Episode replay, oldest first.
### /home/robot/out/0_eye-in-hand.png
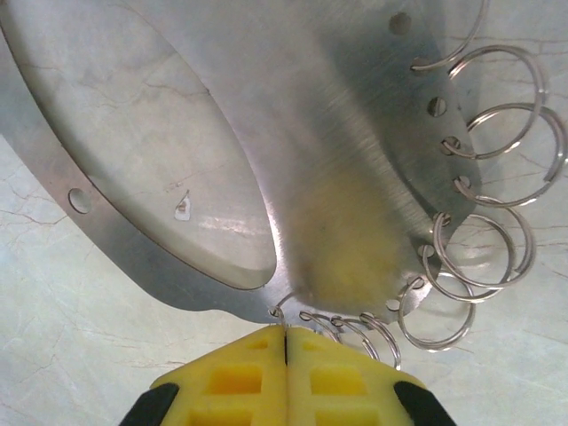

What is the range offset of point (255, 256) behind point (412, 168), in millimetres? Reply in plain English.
Roughly 27 mm farther from the camera.

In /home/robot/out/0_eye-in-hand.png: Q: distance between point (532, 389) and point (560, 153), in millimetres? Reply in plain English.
They're about 73 mm apart.

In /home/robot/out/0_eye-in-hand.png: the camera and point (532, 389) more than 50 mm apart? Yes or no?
Yes

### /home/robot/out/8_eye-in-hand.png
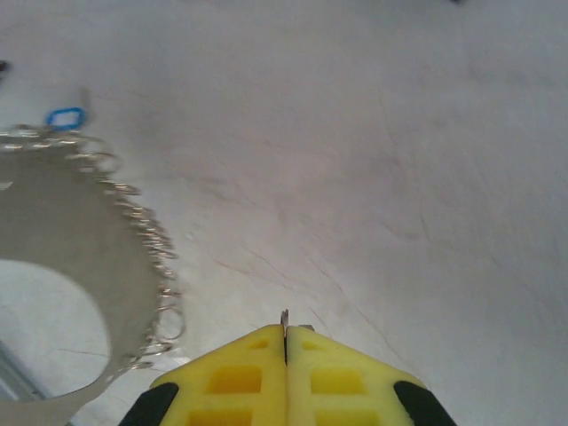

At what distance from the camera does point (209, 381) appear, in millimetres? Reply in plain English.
The camera is 67 mm from point (209, 381).

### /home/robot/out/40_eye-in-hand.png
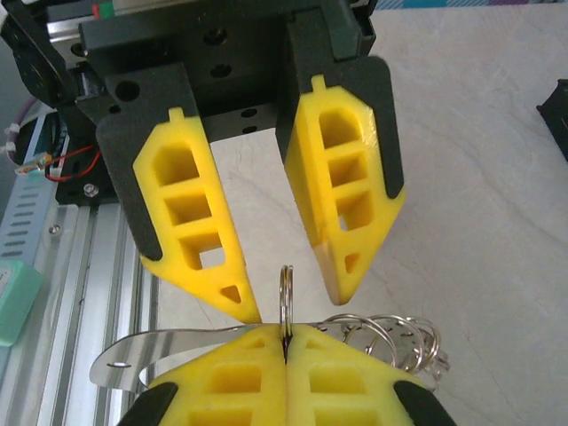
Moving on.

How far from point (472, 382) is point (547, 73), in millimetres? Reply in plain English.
About 473 mm, straight-line.

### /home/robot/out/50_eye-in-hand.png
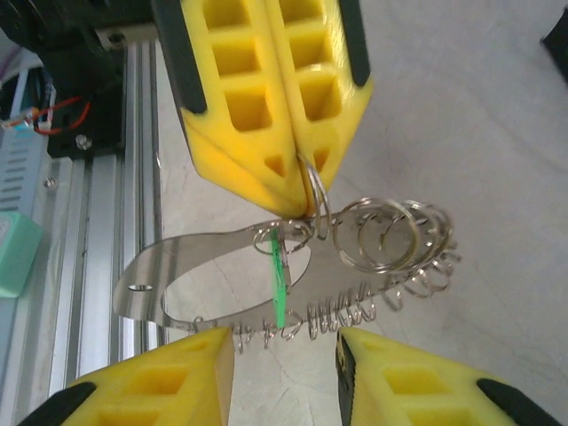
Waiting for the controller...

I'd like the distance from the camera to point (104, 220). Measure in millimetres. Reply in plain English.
303 mm, roughly.

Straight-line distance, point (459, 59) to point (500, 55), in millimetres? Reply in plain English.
About 54 mm apart.

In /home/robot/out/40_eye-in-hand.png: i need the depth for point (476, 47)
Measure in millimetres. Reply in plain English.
About 534 mm from the camera.

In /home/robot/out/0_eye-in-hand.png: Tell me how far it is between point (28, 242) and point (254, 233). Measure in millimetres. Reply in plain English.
approx 97 mm

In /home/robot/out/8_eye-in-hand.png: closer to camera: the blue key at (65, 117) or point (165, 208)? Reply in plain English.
Point (165, 208), I think.

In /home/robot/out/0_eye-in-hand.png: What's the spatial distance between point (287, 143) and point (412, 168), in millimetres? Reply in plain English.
About 33 mm.

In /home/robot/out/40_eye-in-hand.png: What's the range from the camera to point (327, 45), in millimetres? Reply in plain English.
Depth: 94 mm.

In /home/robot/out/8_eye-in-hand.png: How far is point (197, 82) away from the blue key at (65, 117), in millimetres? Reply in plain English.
They're about 146 mm apart.

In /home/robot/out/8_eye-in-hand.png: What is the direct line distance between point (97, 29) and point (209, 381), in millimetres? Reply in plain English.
Looks like 413 mm.

